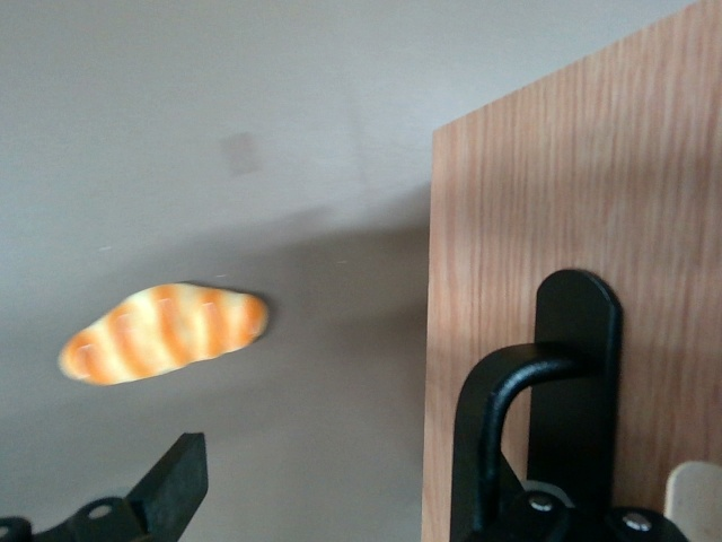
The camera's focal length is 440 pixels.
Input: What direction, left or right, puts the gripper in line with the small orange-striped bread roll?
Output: left
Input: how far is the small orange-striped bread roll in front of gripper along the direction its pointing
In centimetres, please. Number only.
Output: 13.6
